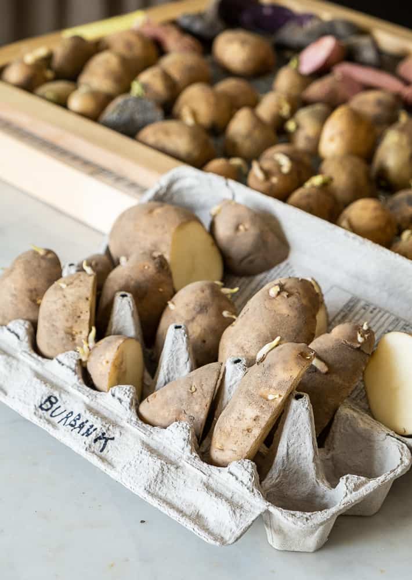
[request] Compute the depth of the brown-skinned potato at 258,403 in camera coordinates. A rough figure will do. Tell me briefly.
[reply] The brown-skinned potato at 258,403 appears at a camera distance of 736 mm.
[request] Please report the distance between the lens and the small round potato at 179,141. A rough figure will do. Tell me briefly.
[reply] From the lens, the small round potato at 179,141 is about 1105 mm away.
[request] Find the distance between the cut potato half at 116,363 and the camera. A rough figure will do. Tell me briefly.
[reply] From the lens, the cut potato half at 116,363 is about 794 mm away.
[request] In this picture, how far from the camera is pixel 15,121? A rough figure will do. Tell me briefly.
[reply] The distance between the lens and pixel 15,121 is 1149 mm.
[request] What's the distance to pixel 70,50 from the camera position? A rough figure will do. Tell me briefly.
[reply] Pixel 70,50 sits 1276 mm from the camera.
